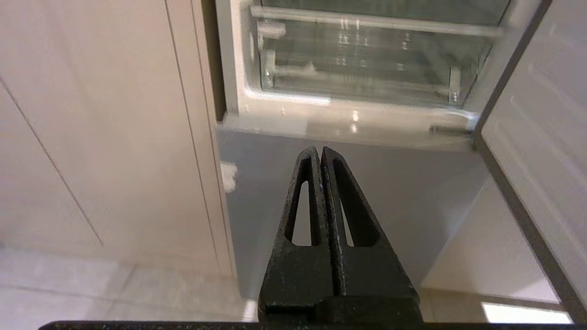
Where along the depth axis is the point at <396, 238>, counting from the camera in cm? Roughly is fine. Just the number.
87
how far away is the point at <357, 165> from the camera in this shot
I need it in cm. Roughly is fine. Just the number.
71
I'm wondering how far the point at <396, 238> is from the point at <357, 165>. I need it in cm. Roughly is fine. Just the number.
31
